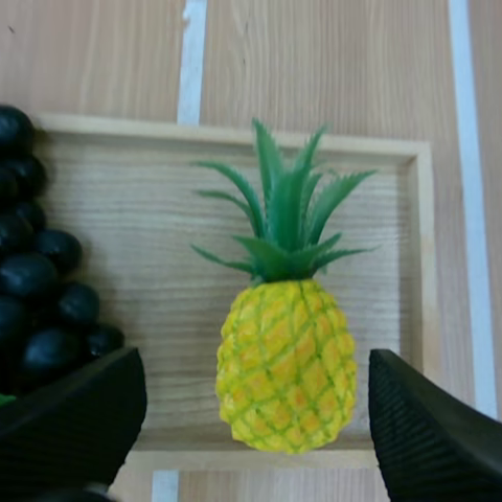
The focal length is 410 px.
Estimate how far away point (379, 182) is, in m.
0.221
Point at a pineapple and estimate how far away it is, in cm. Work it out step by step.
Pixel: (288, 360)
Edges: (272, 451), (286, 166)
Apparent size = √((286 − 272)² + (451 − 166)²) = 285 px
Real size ≈ 10.8 cm
Depth = focal length × real size / apparent size = 410 × 10.8 / 285 = 15.5 cm
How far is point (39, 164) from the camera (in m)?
0.191
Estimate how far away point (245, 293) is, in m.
0.163
